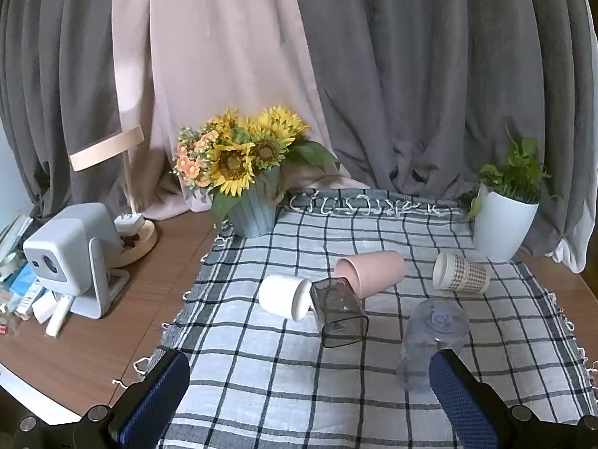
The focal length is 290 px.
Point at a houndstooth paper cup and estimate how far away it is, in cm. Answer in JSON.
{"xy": [460, 274], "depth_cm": 44.8}
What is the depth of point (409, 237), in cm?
62.5
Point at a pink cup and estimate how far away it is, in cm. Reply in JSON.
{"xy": [372, 272], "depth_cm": 44.6}
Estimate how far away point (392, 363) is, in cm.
38.1
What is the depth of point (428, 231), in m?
0.646
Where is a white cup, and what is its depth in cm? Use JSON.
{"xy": [284, 297], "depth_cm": 41.4}
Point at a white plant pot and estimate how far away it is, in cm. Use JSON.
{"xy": [503, 226], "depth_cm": 49.7}
